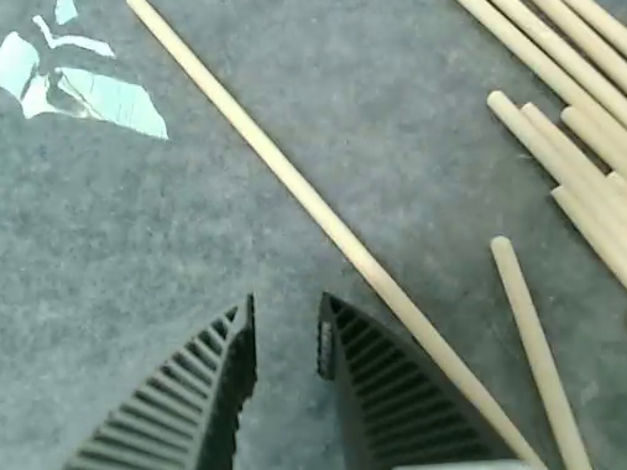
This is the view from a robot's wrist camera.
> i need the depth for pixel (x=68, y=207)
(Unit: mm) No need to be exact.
Approximately 174 millimeters
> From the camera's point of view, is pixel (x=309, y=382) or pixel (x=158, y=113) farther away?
Pixel (x=158, y=113)
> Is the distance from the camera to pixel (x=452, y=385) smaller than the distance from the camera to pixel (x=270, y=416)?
Yep
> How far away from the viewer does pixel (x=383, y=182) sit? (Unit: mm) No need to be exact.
Approximately 171 millimeters
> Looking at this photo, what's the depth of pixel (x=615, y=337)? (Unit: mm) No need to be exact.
Approximately 156 millimeters
